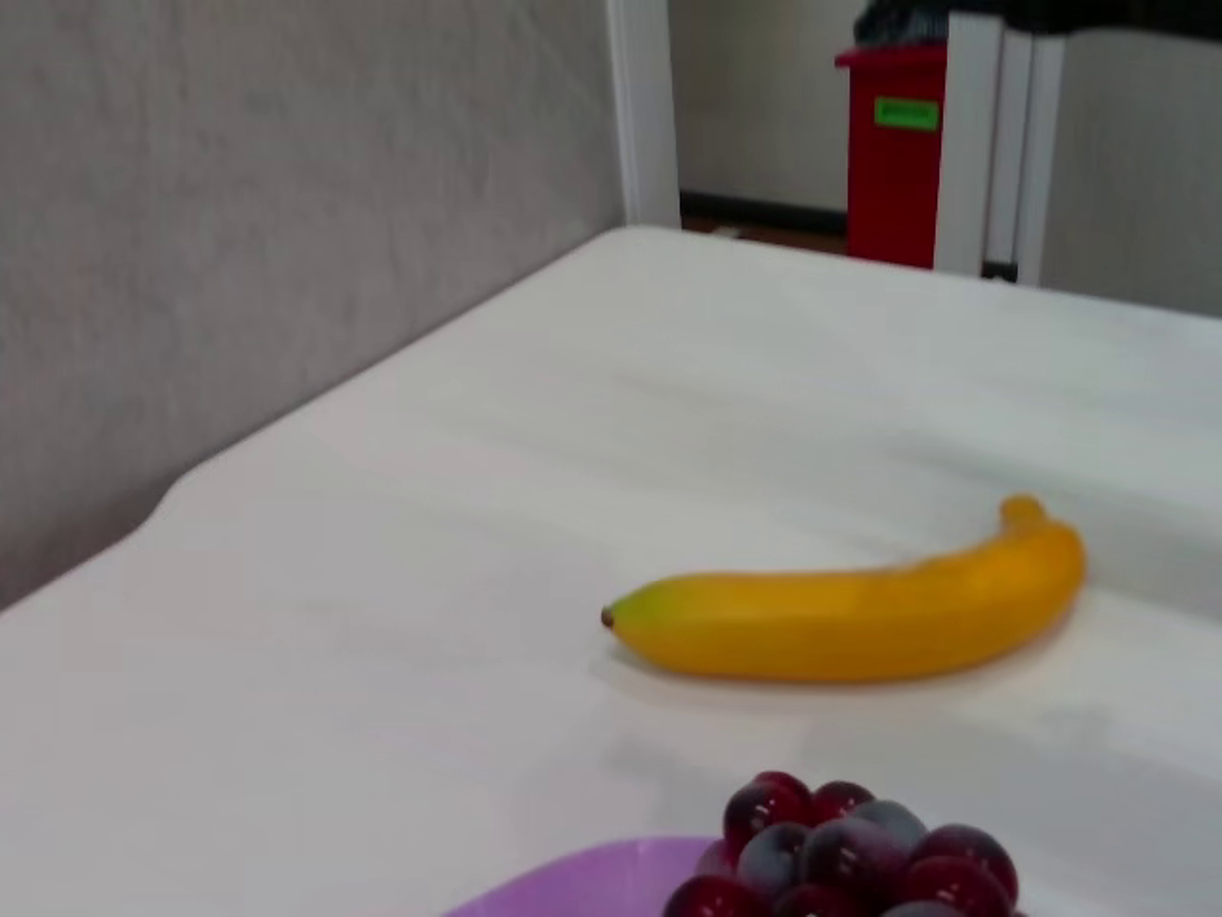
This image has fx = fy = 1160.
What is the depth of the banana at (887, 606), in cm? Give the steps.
Actual span ~ 16.8 cm
Opposite edges: (648, 662), (1085, 560)
Apparent span = sqrt((1085 - 648)**2 + (662 - 560)**2) = 449 px
Depth = focal length * actual span / apparent span = 1160 * 16.8 / 449 = 43.4 cm
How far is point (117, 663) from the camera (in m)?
0.474
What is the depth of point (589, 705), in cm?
42.6
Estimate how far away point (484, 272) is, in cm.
76.4
